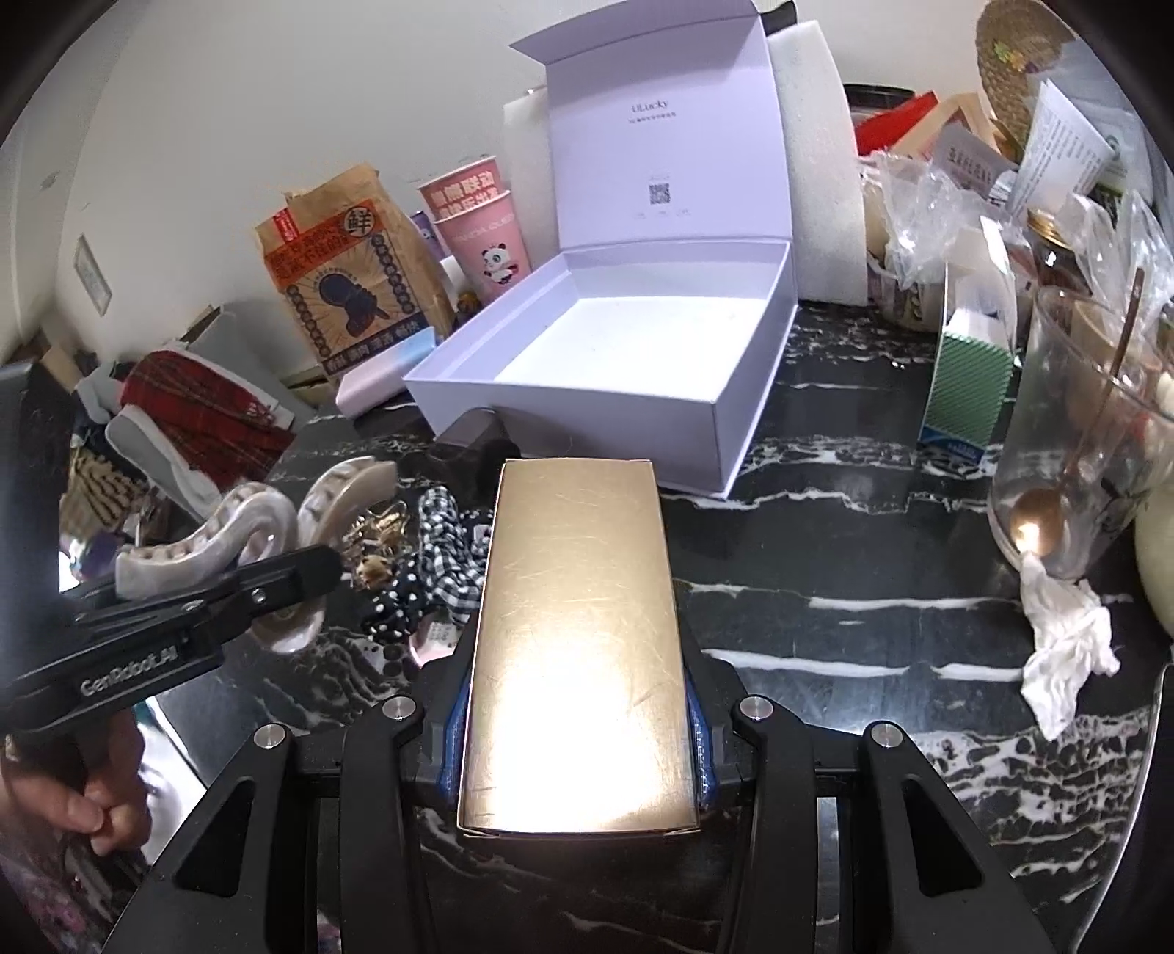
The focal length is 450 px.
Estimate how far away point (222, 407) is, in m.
0.77
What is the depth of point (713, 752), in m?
0.07
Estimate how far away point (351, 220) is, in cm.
35.2
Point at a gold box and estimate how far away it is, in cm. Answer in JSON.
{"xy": [577, 740], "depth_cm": 7.7}
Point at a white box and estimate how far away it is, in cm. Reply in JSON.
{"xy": [646, 343], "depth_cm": 33.8}
